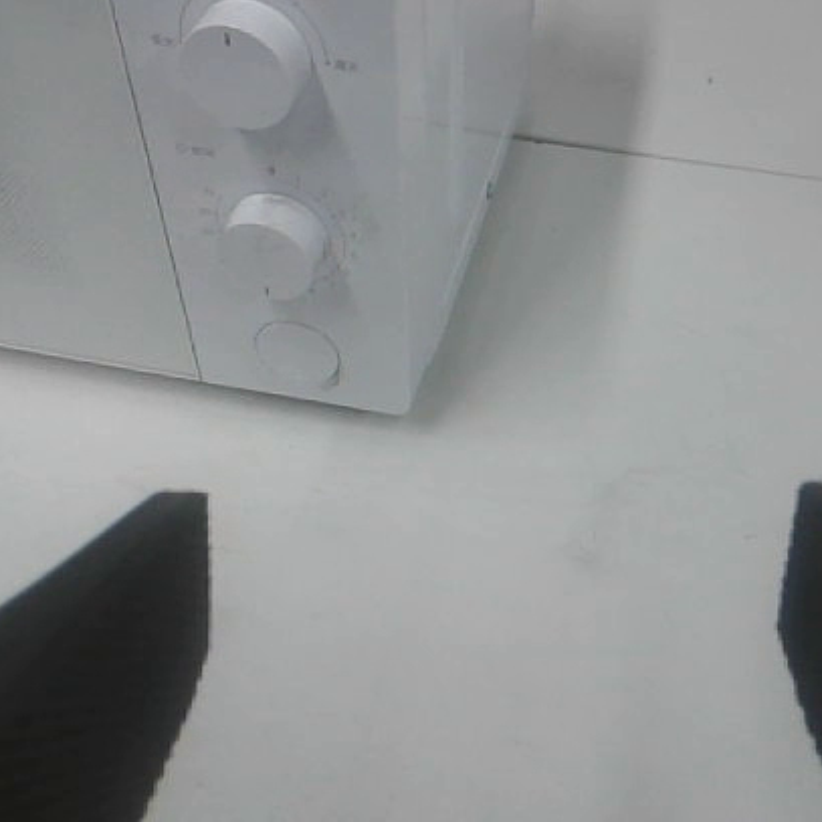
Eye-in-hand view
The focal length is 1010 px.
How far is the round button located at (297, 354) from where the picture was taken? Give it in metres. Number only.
0.410
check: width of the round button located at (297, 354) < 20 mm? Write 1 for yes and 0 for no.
0
